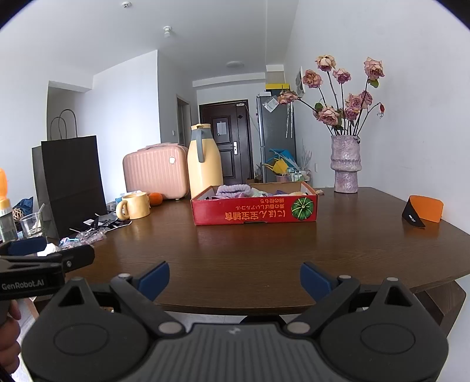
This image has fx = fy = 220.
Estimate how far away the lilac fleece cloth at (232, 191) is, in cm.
70.7
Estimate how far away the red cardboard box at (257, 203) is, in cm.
57.0
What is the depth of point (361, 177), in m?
1.076
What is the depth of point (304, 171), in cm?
233.1
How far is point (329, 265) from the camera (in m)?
0.334
